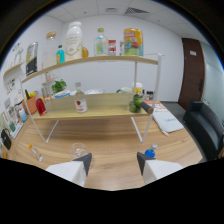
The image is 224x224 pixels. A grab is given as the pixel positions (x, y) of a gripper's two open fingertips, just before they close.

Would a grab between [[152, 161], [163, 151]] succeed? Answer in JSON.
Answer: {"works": false, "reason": "misses"}

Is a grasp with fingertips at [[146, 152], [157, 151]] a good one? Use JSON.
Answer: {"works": true}

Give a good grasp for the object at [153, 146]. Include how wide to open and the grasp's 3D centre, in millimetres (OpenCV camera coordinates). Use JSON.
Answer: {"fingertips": [[147, 151], [156, 151]], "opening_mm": 35, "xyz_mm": [131, 127, 245]}

